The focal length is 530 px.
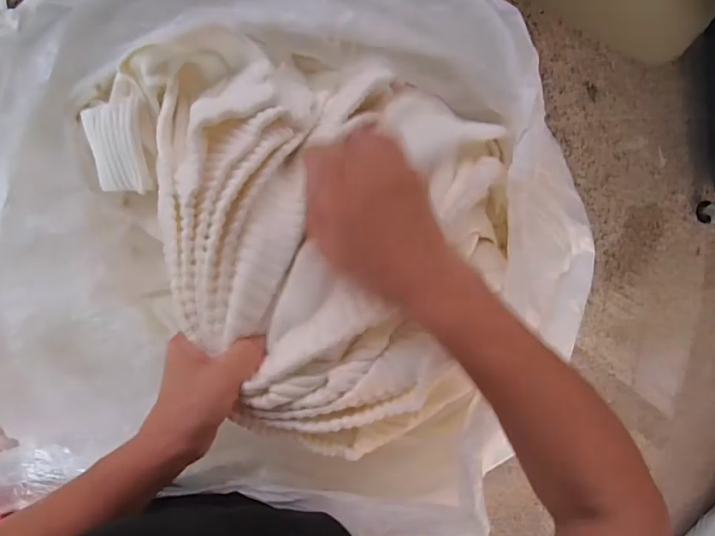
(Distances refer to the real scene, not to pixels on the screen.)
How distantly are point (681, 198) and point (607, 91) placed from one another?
1.293 feet

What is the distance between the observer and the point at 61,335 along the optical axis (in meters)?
0.41

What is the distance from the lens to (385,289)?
31.2cm

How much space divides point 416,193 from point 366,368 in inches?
4.69

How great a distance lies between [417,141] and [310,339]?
168 mm

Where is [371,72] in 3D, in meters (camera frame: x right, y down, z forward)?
(0.016, -0.161, 0.414)

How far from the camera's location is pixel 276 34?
400 millimetres

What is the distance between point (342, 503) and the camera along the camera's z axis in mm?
450

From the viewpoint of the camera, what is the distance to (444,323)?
30.4 cm

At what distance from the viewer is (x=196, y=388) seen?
32.1cm

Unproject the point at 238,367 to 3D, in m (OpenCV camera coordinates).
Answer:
(-0.079, 0.066, 0.339)

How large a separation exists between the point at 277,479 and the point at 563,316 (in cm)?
33.2

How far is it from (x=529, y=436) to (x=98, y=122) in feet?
1.25

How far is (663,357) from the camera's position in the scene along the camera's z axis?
1.39 m

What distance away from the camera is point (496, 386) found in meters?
0.30

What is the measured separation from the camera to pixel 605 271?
1.28 m

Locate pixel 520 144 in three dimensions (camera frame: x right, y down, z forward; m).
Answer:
(0.140, -0.104, 0.419)

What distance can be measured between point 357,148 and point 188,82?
6.71 inches
